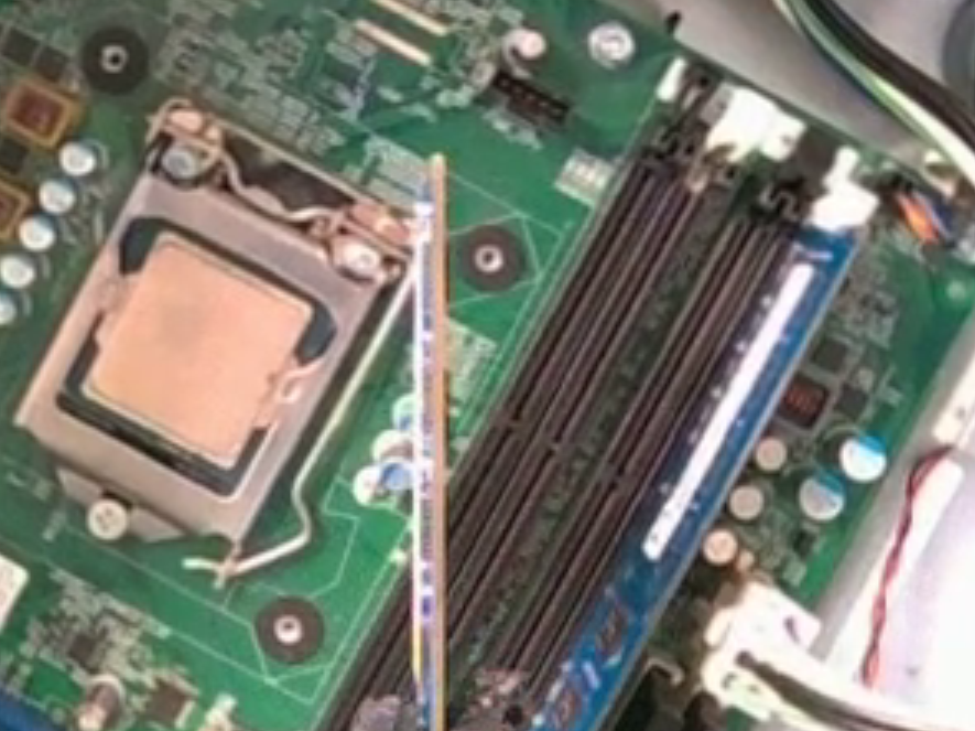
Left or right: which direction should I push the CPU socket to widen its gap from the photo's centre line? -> left
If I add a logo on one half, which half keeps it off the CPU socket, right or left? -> right
